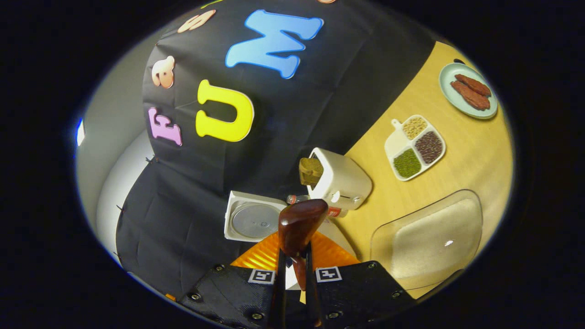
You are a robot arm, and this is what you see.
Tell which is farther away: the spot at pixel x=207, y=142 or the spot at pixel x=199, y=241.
the spot at pixel x=199, y=241

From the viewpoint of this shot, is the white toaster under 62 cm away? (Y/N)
Y

